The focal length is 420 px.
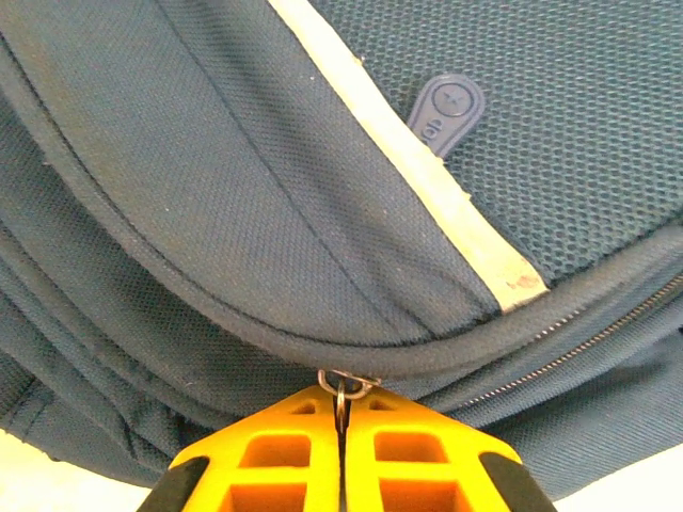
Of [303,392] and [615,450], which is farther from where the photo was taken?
[615,450]

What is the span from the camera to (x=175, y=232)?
0.261 feet

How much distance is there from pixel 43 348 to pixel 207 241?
2.56 inches

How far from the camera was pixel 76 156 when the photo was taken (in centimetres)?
8.1

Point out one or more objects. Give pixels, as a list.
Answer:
- small metal zipper ring (342, 386)

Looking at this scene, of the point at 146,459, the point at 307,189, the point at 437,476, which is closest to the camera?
the point at 437,476

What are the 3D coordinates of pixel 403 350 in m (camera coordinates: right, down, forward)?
(0.012, 0.017, 0.072)

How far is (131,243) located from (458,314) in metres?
0.06

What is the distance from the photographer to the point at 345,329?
0.244 feet

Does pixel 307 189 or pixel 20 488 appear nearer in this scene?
pixel 307 189

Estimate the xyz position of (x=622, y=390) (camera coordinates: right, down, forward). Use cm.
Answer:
(8.1, 3.9, 11.6)

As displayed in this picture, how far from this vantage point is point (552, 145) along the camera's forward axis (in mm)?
82

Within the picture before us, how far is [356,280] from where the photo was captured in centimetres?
7.9

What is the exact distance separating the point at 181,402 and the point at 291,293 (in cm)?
4.9

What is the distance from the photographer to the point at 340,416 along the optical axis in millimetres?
77

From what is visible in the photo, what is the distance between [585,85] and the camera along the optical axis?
8.5 cm

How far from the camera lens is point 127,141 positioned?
0.08m
